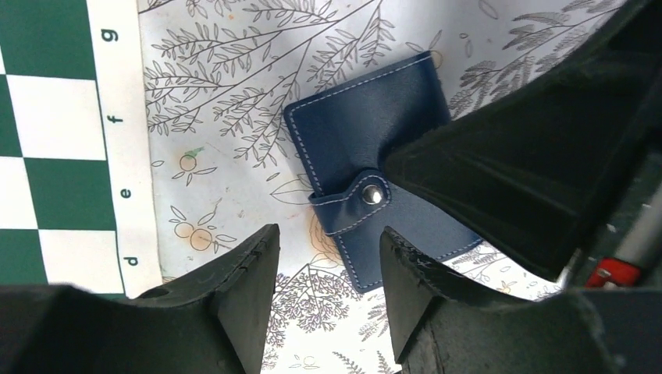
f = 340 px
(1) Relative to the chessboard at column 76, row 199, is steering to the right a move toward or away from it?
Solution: Away from
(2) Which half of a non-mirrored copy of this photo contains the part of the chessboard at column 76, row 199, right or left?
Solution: Left
